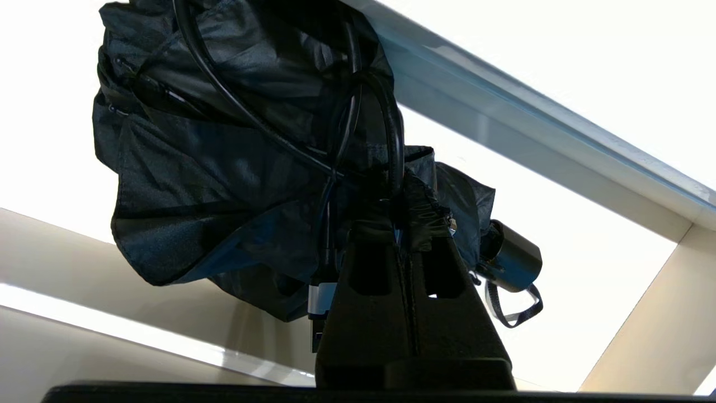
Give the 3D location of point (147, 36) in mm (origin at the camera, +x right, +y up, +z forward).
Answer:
(-83, 65, 139)

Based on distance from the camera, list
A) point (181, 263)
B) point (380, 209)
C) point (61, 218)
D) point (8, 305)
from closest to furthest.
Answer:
point (380, 209), point (181, 263), point (8, 305), point (61, 218)

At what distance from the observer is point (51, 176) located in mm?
222

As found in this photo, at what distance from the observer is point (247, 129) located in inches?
5.50

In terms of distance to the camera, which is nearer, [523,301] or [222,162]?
[222,162]

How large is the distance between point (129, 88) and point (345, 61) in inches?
3.40

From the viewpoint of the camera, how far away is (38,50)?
0.20 m

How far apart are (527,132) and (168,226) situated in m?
0.21

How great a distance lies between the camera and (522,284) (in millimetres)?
232

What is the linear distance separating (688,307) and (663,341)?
31 millimetres

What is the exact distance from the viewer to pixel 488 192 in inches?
8.43

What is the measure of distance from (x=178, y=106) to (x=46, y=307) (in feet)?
0.47

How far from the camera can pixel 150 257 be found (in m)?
0.15

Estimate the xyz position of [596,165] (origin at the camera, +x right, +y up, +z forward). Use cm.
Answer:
(16.0, 2.6, 24.3)

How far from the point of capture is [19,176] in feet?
0.72

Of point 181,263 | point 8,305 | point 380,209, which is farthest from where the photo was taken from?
point 8,305

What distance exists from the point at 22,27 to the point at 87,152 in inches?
2.79

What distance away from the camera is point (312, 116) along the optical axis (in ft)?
0.46

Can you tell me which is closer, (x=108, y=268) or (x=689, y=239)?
(x=108, y=268)

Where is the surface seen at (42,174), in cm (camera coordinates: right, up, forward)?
(-19.8, 1.7, 22.1)

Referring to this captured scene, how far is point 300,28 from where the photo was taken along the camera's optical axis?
13.6 cm

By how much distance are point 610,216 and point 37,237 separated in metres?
0.39
